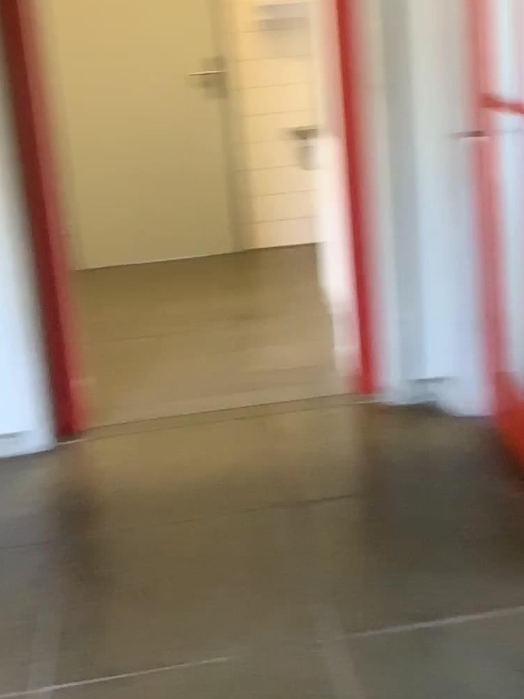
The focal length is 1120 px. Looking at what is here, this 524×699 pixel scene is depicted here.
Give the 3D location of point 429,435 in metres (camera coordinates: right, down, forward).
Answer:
(0.55, 0.28, 3.74)

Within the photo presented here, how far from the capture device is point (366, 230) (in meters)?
3.86

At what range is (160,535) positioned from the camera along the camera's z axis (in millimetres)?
3241

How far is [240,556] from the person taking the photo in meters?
3.09

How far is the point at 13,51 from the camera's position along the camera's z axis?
3.54 m

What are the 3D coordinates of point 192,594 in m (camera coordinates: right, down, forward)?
(-0.17, 0.61, 2.94)

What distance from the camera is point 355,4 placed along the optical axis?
3.62m

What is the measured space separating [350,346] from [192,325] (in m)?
1.12

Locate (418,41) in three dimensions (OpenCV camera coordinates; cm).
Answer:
(51, -101, 357)

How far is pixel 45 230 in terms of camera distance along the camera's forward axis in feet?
12.3

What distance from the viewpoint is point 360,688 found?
8.21 ft

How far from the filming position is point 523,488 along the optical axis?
10.8 ft

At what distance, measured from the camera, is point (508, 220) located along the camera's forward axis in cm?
338
